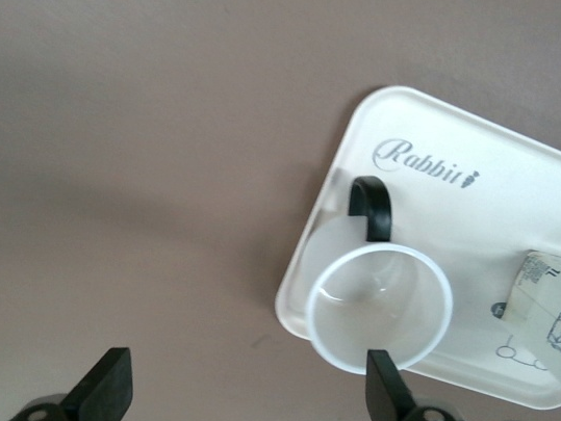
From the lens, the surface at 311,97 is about 305 mm away.
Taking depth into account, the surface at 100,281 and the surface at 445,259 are 296 mm apart.
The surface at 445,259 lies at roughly 347 mm from the camera.
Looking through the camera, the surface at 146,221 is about 326 mm away.
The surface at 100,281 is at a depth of 338 mm.
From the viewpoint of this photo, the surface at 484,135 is 317 mm away.
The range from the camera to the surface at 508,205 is 335 mm.
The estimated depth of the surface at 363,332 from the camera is 312 mm.
